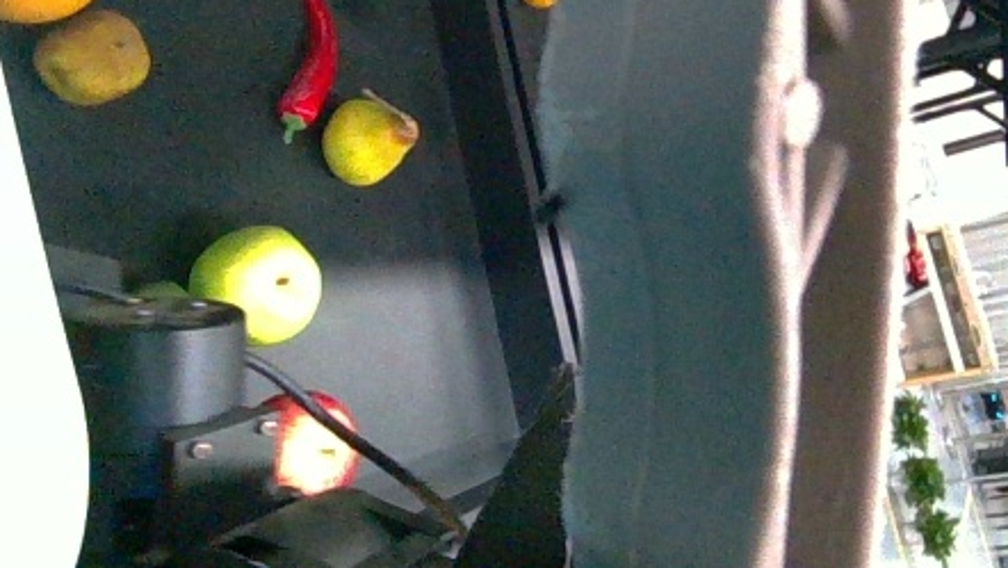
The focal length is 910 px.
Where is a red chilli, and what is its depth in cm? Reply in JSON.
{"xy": [311, 60], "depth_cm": 74.1}
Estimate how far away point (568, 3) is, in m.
0.068
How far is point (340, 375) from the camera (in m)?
0.700
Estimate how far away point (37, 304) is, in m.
0.211
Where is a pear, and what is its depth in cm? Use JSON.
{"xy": [368, 140], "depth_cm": 72.9}
